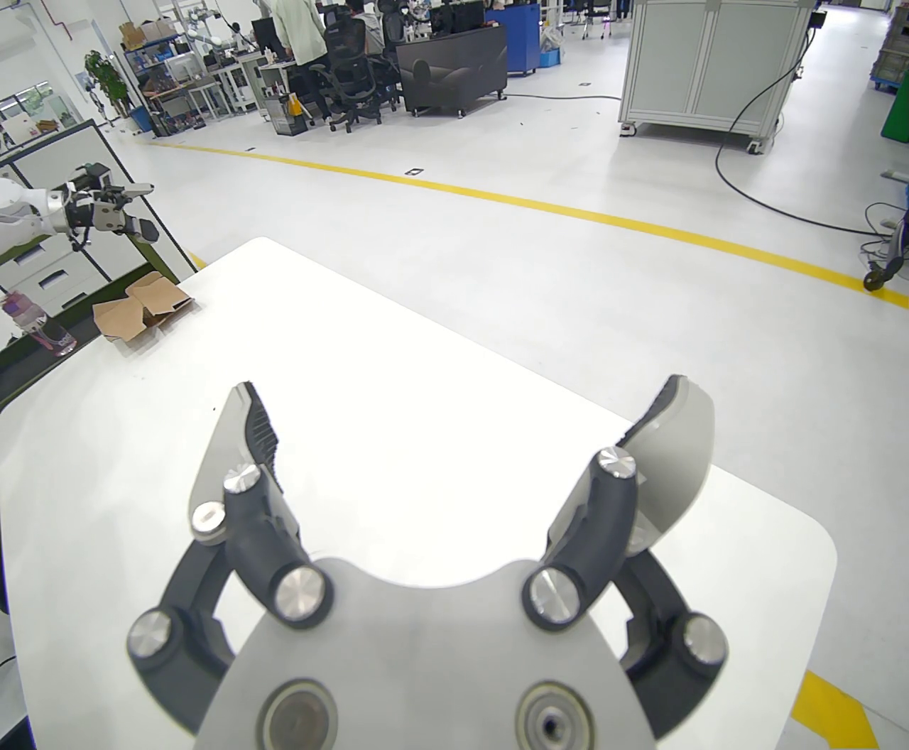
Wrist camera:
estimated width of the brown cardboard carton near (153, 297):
141 mm.
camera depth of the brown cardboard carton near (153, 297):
578 mm.
